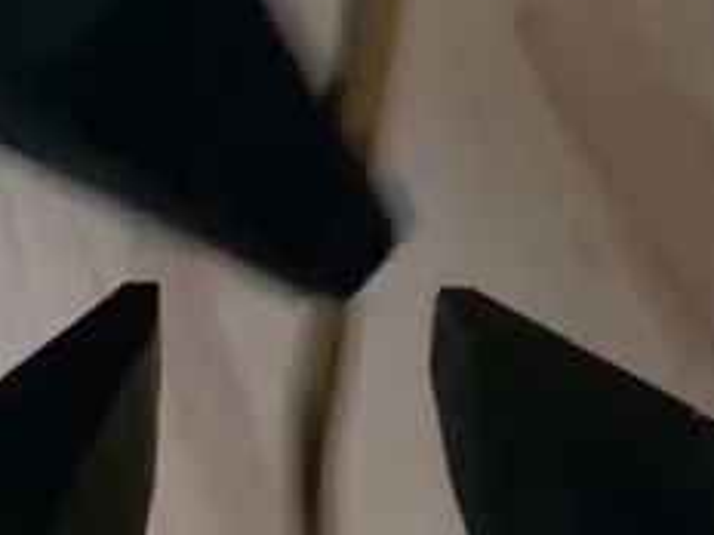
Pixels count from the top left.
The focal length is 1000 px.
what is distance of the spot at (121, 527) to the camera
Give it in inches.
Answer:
It's about 3 in away.
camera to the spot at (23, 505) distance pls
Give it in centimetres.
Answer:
6 cm.
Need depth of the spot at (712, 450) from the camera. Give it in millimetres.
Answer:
Approximately 75 mm.
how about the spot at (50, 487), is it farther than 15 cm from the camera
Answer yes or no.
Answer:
No.
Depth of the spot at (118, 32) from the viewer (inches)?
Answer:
About 4 in.
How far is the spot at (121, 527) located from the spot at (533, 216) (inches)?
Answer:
approx 5 in
